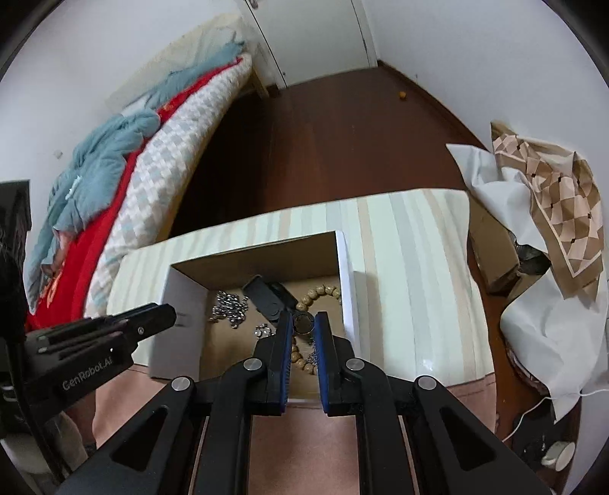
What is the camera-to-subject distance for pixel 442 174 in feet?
2.549

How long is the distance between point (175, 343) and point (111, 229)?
0.427 meters

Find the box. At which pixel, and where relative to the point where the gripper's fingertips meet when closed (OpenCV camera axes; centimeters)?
(259, 255), offset (-3.9, -3.9, 7.1)

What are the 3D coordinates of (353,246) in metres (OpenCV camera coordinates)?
(0.053, -0.013, 0.244)

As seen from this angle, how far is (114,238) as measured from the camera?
1.328 feet

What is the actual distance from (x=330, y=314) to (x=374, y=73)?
2073mm

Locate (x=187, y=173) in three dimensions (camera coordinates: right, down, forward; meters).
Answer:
(-0.331, -0.244, 0.585)

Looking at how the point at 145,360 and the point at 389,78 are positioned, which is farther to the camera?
the point at 389,78

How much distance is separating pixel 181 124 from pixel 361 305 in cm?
83.7

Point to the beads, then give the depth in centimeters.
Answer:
(320, 295), 22.7 centimeters

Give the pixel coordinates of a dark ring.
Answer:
(303, 323)

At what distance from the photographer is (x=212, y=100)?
797 millimetres

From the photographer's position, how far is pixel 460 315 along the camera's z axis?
0.572 feet

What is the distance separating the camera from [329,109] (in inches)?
49.38

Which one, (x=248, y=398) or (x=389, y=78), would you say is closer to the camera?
(x=248, y=398)

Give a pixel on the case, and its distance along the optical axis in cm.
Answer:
(270, 299), 18.2 cm

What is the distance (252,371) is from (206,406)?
0.020m

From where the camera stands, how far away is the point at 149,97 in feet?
4.396

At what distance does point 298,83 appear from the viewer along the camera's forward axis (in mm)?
1682

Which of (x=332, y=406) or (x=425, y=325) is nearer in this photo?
(x=332, y=406)

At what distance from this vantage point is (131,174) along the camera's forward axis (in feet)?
1.714
